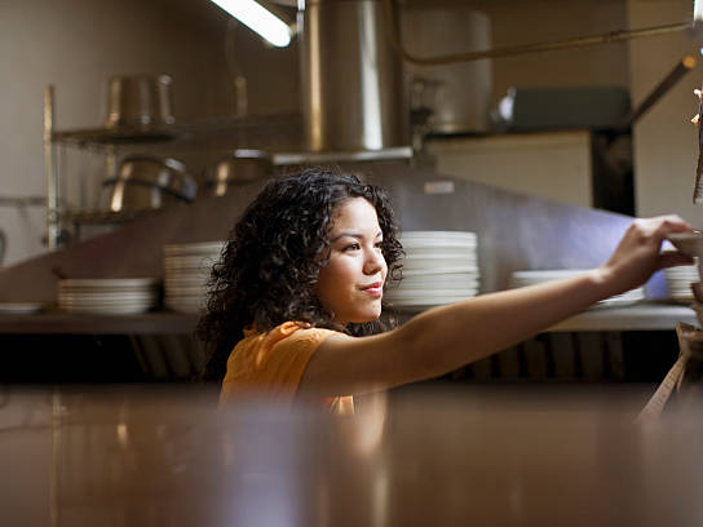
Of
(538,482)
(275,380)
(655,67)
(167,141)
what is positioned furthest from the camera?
(167,141)

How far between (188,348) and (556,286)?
1581 millimetres

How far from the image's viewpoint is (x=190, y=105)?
5757 millimetres

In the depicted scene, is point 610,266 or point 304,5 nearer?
point 610,266

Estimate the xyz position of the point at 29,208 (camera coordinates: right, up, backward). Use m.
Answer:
(-1.72, 0.29, -4.40)

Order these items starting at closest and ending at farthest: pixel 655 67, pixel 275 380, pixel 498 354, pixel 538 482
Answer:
pixel 538 482 → pixel 275 380 → pixel 498 354 → pixel 655 67

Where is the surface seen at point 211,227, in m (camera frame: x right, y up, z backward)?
(-0.41, 0.10, -2.39)

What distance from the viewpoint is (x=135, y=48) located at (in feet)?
17.2

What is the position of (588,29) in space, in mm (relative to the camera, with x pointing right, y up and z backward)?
(1519, 1502, -5235)

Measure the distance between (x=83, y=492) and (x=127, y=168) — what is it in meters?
3.03

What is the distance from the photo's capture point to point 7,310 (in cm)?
226

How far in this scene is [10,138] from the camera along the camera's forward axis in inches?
170

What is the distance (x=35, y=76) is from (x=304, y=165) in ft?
9.28

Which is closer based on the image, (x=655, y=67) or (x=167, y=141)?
(x=655, y=67)

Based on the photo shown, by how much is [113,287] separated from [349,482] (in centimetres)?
199

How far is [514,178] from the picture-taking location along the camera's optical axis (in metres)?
3.62

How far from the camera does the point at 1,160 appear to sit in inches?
168

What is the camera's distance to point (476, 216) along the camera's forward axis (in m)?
2.21

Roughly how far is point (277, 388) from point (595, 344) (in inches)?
46.9

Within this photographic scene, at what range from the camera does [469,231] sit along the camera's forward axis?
2212mm

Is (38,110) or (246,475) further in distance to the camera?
(38,110)

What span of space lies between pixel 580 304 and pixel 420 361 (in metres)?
0.17

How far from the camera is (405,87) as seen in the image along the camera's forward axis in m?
2.72
